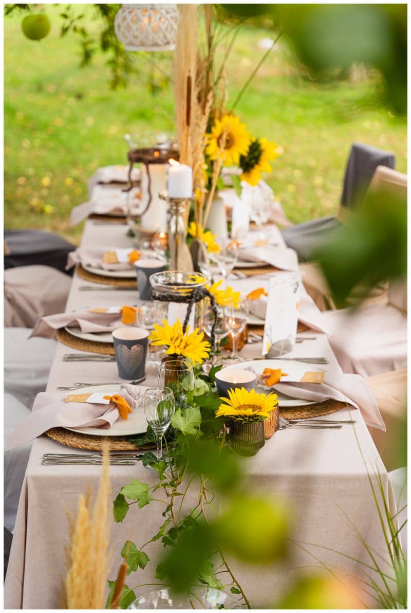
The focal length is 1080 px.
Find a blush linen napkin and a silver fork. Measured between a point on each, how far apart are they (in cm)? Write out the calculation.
Blush linen napkin: pixel (69, 414), depth ≈ 256.5 cm
Silver fork: pixel (87, 462), depth ≈ 243.3 cm
Difference in the image plane ≈ 11.1 cm
Depth difference = 256.5 - 243.3 = 13.2 cm
Total distance = √(difference in the image plane² + depth difference²) = √(11.1² + 13.2²) = 17.2 cm
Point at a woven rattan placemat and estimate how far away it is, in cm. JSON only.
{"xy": [93, 441], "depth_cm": 251.2}
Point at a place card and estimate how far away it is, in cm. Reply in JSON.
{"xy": [282, 311], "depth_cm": 297.9}
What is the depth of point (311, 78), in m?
1.12
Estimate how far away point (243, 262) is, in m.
3.99
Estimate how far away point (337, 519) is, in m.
2.43
